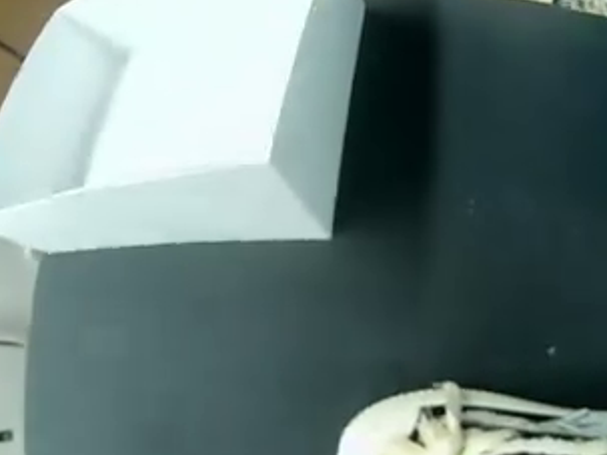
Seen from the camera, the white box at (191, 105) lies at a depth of 464 millimeters.
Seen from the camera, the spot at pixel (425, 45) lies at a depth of 402 millimeters.
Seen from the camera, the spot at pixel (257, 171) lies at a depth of 239 millimeters.
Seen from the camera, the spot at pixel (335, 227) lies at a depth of 360 millimeters.
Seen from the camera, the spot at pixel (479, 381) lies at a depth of 284 millimeters.
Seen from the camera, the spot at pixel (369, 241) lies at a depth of 348 millimeters.
